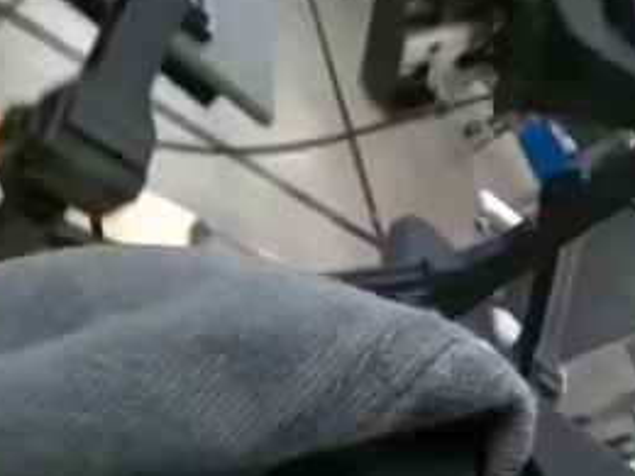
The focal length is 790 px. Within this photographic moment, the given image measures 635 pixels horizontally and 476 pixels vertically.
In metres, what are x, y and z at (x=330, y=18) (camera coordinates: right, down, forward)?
(0.095, -1.320, 4.850)

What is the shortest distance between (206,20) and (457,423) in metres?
0.947

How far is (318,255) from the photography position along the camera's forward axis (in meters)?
3.013

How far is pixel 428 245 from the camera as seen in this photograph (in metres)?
2.187

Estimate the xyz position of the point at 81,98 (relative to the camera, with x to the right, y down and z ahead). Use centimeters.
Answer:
(-15.3, -9.1, 54.5)

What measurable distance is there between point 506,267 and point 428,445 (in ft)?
2.151

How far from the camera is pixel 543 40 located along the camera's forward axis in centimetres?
29.9

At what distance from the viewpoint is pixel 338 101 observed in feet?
13.437

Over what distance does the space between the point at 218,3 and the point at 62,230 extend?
1.774 feet

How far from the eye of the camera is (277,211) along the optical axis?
9.806ft

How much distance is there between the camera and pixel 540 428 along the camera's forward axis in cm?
8.6

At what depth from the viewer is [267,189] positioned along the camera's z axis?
3014 mm

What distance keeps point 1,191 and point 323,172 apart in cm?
290.0

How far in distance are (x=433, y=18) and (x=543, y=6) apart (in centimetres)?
4.5

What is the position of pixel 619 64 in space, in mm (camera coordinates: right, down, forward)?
(112, -65, 287)

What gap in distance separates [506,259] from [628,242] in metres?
1.303

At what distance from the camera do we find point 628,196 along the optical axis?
67.1 cm

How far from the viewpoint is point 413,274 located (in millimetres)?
719
